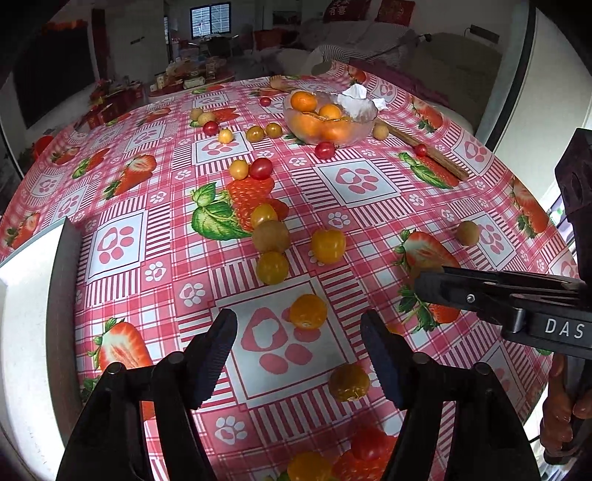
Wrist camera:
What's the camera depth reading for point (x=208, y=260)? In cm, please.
It's 16.1 cm away.
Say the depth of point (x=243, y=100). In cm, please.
I'd say 37.5 cm.
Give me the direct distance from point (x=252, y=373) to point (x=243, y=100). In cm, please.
Somewhere around 46.3 cm.
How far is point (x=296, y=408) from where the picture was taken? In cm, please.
Roughly 10.9 cm from the viewpoint.
